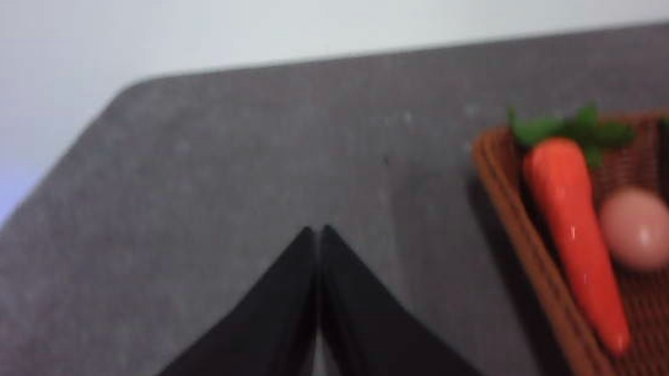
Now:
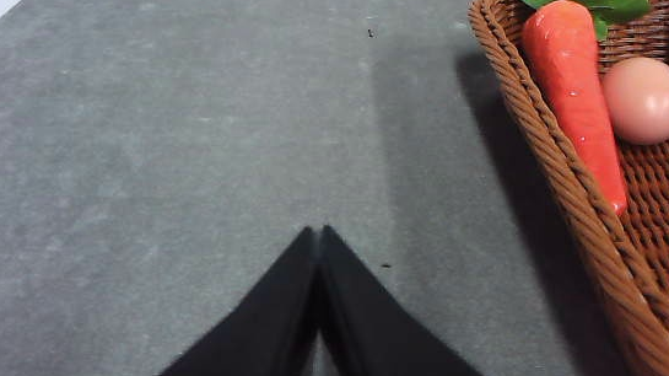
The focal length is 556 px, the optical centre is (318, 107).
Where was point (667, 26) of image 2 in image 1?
[655, 152]
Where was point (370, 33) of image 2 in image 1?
[385, 160]
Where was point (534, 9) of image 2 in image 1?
[530, 146]
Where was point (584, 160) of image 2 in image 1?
[588, 298]
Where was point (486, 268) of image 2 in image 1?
out of view
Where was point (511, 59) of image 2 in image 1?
[512, 202]
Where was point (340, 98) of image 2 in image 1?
[364, 233]
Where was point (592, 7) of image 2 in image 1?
[584, 141]
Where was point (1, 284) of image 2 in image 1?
out of view
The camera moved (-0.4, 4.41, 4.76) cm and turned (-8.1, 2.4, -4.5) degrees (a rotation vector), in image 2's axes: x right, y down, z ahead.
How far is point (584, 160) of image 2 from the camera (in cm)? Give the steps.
In image 1: (588, 298)
Lens distortion: small
With the camera's turn undone = (588, 298) rotated by (8.1, -2.4, 4.5) degrees = (538, 229)
Shift in y = 229 - 160 = 69 px
Pixels from centre = 229 - 107 = 122 px
Depth = (focal length * move down - pixels from centre * move ahead) / shift = (556 * 4.41 - 122 * 4.76) / 69 = (2451.96 - 580.72) / 69 = 1871.24 / 69 = 27.1 cm
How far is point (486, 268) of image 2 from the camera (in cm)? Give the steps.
In image 1: out of view, so can't triangulate
Depth ≈ 26.6 cm
